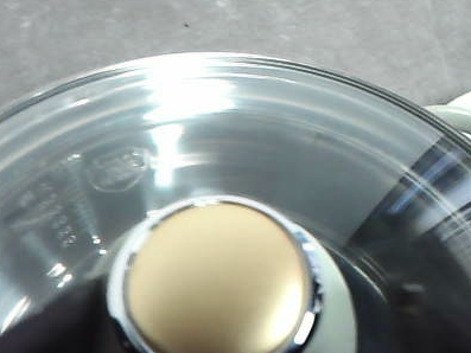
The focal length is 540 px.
[request] In order to align with the lid at 20,213, should the arm translate left or right? Answer in a sentence.
[reply] To center on the lid at 20,213, the arm must translate left.
[request] How far must I push the gripper forward so the fingertips line up with the lid at 20,213? Answer in inches. Answer in a sentence.
[reply] In the gripper's forward direction, the gap from the tips to the lid at 20,213 measures 2.9 inches.
